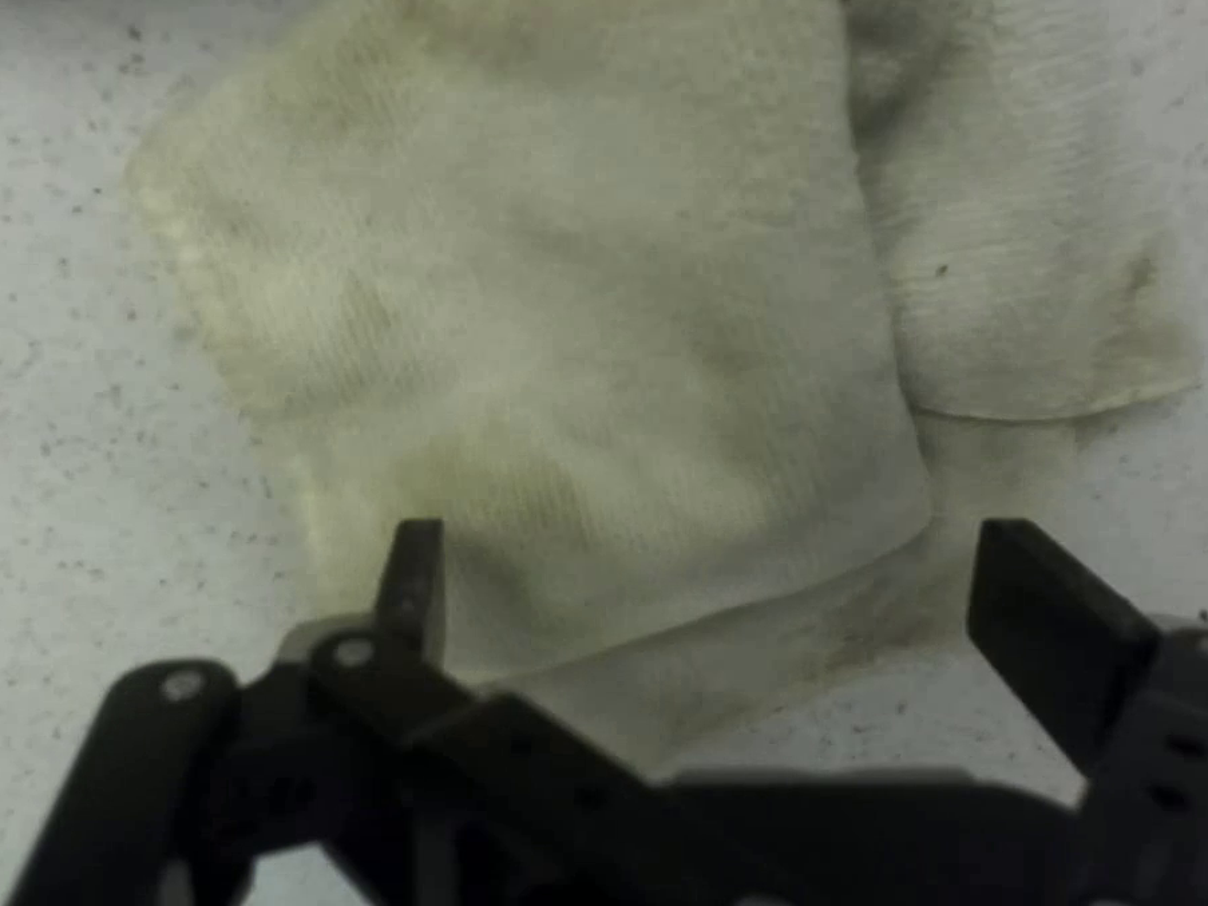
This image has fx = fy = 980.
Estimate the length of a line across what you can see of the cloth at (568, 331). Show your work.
Physical span ≈ 15.7 cm
Endpoints: (266, 461), (1116, 98)
Span in pixels = √((1116 − 266)² + (461 − 98)²) = 924 px
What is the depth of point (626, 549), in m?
0.168
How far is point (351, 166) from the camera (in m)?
0.156
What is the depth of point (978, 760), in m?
0.230
